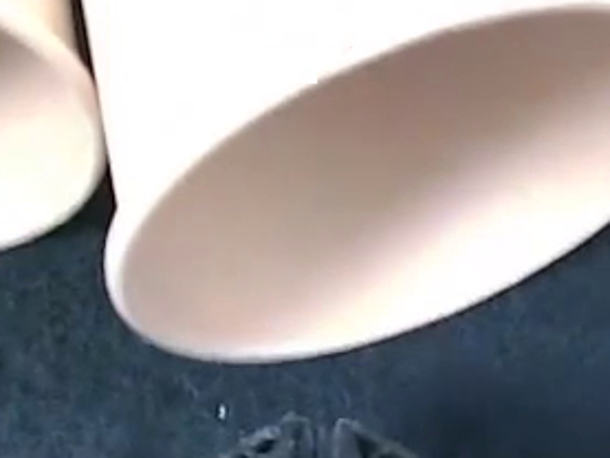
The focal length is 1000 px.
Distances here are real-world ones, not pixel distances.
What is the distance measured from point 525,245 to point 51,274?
0.240ft

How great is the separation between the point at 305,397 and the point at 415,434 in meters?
0.018

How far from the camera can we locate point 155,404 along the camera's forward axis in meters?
0.153

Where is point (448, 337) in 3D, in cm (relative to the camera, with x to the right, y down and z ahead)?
(2.2, 1.7, 15.4)

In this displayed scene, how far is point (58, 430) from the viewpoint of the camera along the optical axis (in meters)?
0.152

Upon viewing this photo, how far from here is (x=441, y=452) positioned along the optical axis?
149 mm

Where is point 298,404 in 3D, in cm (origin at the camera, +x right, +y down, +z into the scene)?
(-0.1, 2.7, 15.2)

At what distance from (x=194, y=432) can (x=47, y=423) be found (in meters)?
0.022

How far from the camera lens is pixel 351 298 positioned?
0.146 metres

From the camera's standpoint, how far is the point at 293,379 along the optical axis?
153mm

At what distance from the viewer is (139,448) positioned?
0.150 meters

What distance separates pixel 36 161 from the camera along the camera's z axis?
154 mm

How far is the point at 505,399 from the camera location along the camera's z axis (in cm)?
15.2

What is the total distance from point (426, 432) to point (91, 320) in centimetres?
5.4

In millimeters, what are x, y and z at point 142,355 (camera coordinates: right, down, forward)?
(-25, 20, 155)

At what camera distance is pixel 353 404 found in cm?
15.2
